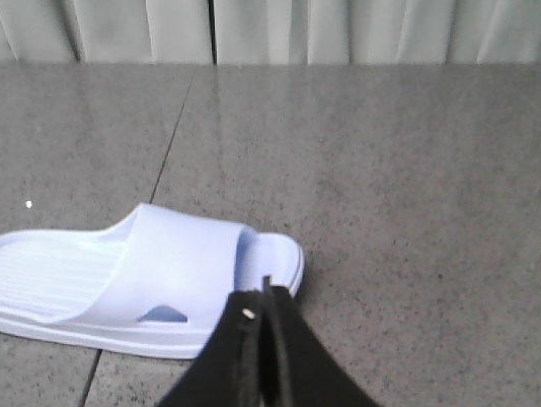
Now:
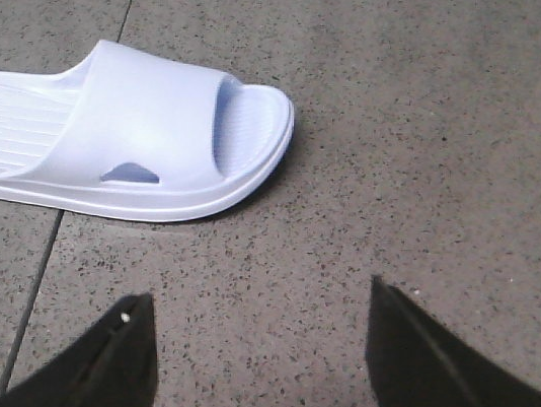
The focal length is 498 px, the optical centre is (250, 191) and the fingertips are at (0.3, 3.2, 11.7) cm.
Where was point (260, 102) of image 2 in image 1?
[274, 248]
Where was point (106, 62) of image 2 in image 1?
[146, 221]
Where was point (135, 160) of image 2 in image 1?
[168, 303]
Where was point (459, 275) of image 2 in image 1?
[464, 404]
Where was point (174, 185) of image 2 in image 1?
[200, 323]
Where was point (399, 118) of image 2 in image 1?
[398, 258]
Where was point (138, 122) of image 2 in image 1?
[171, 270]
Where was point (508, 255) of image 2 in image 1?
[508, 384]
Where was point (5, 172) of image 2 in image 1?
[56, 316]
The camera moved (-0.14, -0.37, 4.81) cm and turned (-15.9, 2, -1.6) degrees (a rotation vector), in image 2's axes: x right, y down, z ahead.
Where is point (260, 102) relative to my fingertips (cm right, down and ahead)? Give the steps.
Same point in image 1: (274, 248)
Lens distortion: small
Without the rotation = (274, 248) rotated by (15.9, -2, 1.6) degrees = (257, 109)
Parallax in y = 109 − 102 = 7 px, too small to triangulate
Estimated depth ≈ 31.5 cm
Right of the camera = (x − centre x) × depth ÷ focal length = (260 − 250) × 31.5 ÷ 498 = 0.6 cm
Down from the camera = (y − centre y) × depth ÷ focal length = (102 − 191) × 31.5 ÷ 498 = -5.6 cm
From the fingertips = (right, down, depth) − fingertips = (0.6, -5.6, 31.5) − (0.3, 3.2, 11.7) = (0.3, -8.8, 19.8) cm
Would the fingertips close on that exact spot? no
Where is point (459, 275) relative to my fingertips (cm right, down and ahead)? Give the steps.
Same point in image 1: (464, 404)
Lens distortion: small
Without the rotation = (464, 404) rotated by (15.9, -2, 1.6) degrees = (425, 258)
Parallax in x = 425 − 459 = -34 px
Pixels from centre = 425 − 250 = 175 px
Depth = (focal length × move right − pixels from centre × move ahead) ÷ parallax = (498 × (-0.14) − 175 × 4.81) ÷ (-34) = (-69.72 − 841.75) ÷ (-34) = -911.47 ÷ (-34) = 26.8 cm
Right of the camera = (x − centre x) × depth ÷ focal length = (459 − 250) × 26.8 ÷ 498 = 11.2 cm
Down from the camera = (y − centre y) × depth ÷ focal length = (275 − 191) × 26.8 ÷ 498 = 4.5 cm
From the fingertips = (right, down, depth) − fingertips = (11.2, 4.5, 26.8) − (0.3, 3.2, 11.7) = (10.9, 1.3, 15.1) cm
Would the fingertips close on that exact spot? no
